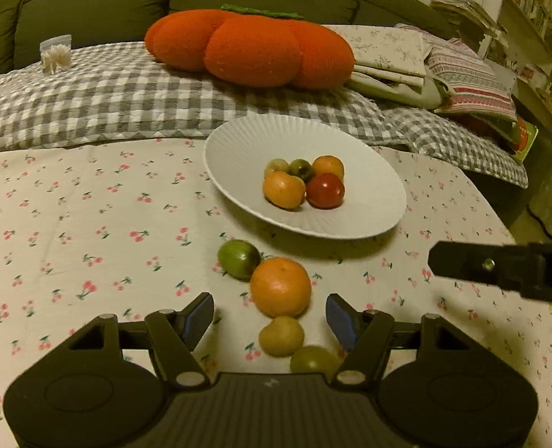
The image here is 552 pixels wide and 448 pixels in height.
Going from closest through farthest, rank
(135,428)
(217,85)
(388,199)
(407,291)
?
(135,428)
(407,291)
(388,199)
(217,85)

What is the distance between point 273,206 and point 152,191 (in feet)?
0.39

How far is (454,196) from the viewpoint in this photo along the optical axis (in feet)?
1.19

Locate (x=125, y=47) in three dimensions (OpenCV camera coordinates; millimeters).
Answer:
(-375, -453, 508)

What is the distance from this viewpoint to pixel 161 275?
18.8 centimetres

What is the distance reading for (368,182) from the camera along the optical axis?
293mm

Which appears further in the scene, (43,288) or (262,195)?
(262,195)

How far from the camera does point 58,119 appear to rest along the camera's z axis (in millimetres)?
256

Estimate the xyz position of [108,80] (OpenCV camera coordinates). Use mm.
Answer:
(-232, -204, 292)

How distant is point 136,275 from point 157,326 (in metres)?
0.12

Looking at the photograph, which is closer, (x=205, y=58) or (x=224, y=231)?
(x=224, y=231)

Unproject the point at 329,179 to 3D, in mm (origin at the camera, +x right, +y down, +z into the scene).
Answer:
(52, -43, 256)

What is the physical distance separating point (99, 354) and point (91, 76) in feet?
1.35

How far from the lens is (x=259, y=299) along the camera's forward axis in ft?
0.56

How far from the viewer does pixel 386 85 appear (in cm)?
51.9

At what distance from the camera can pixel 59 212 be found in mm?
205

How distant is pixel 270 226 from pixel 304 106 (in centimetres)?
22.0

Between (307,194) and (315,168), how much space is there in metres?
0.04

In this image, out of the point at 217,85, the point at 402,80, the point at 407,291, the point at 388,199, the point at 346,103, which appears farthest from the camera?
the point at 402,80

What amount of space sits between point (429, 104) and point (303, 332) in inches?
23.69

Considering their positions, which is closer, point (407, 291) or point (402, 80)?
point (407, 291)

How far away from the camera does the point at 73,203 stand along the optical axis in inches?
8.54

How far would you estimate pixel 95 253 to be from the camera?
0.19 meters
